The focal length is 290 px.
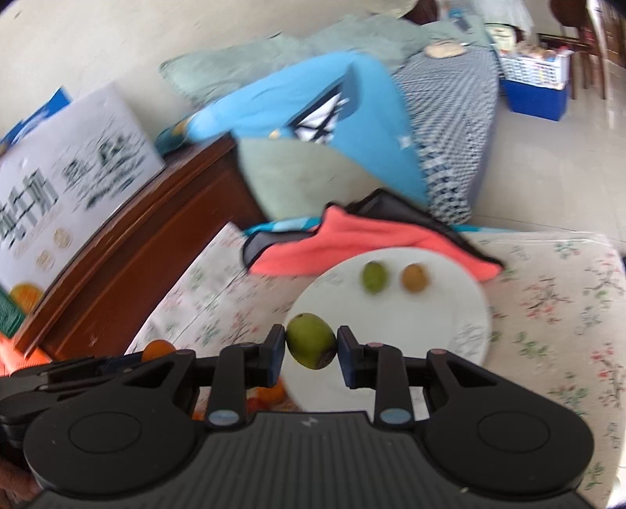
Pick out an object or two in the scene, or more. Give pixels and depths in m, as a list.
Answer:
- white plate [449, 313]: 0.243 m
- green fruit [310, 346]: 0.132 m

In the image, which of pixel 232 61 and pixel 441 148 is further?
pixel 232 61

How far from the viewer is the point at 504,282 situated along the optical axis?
0.809 ft

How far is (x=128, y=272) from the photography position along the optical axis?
0.37 metres

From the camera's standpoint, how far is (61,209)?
0.30 metres

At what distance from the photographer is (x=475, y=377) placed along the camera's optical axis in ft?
0.23

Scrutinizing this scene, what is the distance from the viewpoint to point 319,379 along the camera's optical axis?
249mm

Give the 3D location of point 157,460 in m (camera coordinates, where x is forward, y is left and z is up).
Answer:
(0.039, 0.028, -0.036)

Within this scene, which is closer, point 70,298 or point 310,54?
point 70,298

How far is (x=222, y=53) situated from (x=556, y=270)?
97.3 centimetres

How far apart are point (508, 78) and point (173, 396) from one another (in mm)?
1823

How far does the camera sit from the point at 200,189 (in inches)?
17.67

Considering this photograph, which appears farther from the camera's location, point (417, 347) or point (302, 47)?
point (302, 47)

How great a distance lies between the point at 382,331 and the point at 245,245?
0.886 ft

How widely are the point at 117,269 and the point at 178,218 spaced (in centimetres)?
12.7

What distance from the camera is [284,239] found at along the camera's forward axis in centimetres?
41.1

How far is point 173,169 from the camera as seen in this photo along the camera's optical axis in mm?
408

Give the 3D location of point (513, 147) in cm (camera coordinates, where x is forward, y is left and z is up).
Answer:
(96.7, -90.0, 50.9)
